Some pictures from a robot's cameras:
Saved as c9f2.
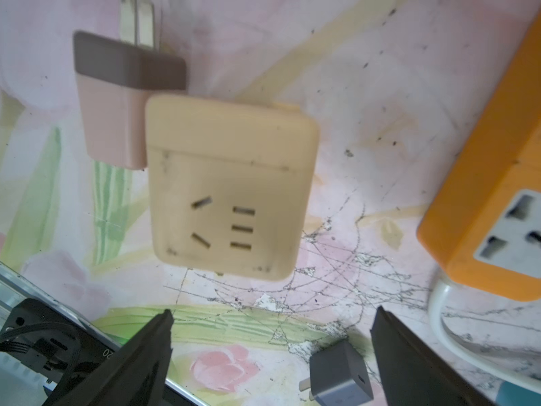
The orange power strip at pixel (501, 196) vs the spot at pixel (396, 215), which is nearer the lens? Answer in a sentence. From the camera's viewpoint, the closer of the orange power strip at pixel (501, 196) and the spot at pixel (396, 215) is the orange power strip at pixel (501, 196).
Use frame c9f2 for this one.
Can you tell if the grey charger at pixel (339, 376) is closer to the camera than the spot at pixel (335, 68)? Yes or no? No.
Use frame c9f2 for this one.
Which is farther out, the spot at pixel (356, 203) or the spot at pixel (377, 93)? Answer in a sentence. Looking at the spot at pixel (356, 203) and the spot at pixel (377, 93), the one further back is the spot at pixel (356, 203).
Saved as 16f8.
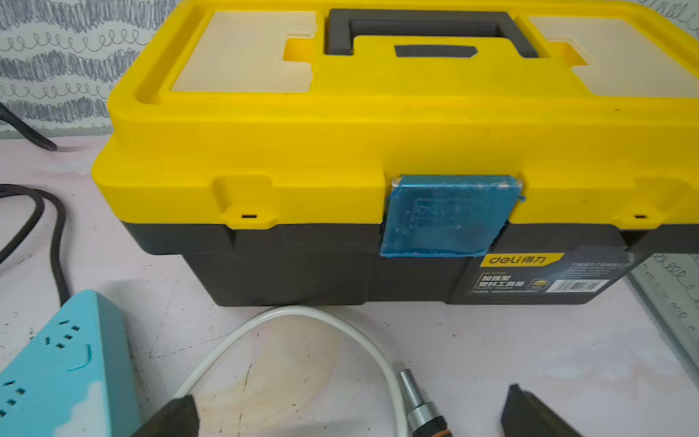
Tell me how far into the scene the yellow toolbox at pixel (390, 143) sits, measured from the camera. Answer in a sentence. The estimated depth of the yellow toolbox at pixel (390, 143) from the camera is 153 mm.
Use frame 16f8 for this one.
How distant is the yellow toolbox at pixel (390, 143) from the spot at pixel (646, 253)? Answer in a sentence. The vector from the spot at pixel (646, 253) to the yellow toolbox at pixel (390, 143) has a length of 196 mm.
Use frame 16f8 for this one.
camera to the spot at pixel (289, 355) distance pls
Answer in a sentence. The camera is separated from the spot at pixel (289, 355) by 262 mm.
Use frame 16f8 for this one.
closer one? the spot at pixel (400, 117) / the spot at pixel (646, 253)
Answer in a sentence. Between the spot at pixel (646, 253) and the spot at pixel (400, 117), the nearer to the camera turns out to be the spot at pixel (400, 117).
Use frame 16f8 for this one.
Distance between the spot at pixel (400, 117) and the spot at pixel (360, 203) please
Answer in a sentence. The actual distance between the spot at pixel (400, 117) and the spot at pixel (360, 203) is close to 42 mm.
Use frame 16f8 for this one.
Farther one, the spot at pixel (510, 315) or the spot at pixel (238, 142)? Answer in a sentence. Of the spot at pixel (510, 315) and the spot at pixel (238, 142), the one farther from the camera is the spot at pixel (510, 315).
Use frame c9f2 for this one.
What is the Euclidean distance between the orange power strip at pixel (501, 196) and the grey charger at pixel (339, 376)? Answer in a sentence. The grey charger at pixel (339, 376) lies at a distance from the orange power strip at pixel (501, 196) of about 136 mm.
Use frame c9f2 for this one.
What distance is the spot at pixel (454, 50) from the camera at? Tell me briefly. The depth of the spot at pixel (454, 50) is 97 mm.
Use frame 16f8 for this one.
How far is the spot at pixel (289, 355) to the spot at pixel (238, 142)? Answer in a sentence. The vector from the spot at pixel (289, 355) to the spot at pixel (238, 142) has a length of 175 mm.
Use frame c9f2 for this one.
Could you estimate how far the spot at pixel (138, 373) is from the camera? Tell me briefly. The spot at pixel (138, 373) sits 81 mm from the camera.
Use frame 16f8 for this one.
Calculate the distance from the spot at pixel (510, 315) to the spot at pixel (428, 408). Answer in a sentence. The distance separating the spot at pixel (510, 315) and the spot at pixel (428, 408) is roughly 123 mm.
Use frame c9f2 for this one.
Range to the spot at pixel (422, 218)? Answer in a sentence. Relative to the camera, the spot at pixel (422, 218) sits at a depth of 128 mm.
